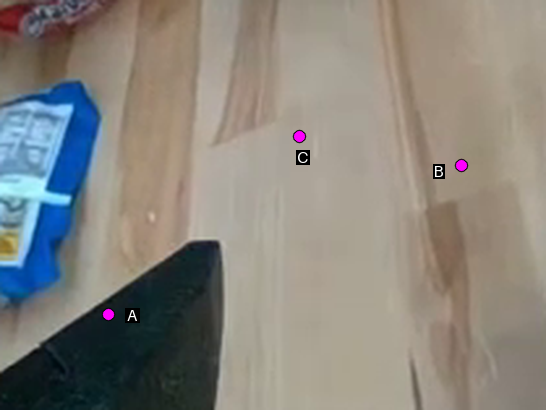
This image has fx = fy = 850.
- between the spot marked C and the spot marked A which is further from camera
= spot marked C
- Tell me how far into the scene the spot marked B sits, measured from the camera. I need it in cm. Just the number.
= 28.3
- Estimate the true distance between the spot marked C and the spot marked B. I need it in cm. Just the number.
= 7.3
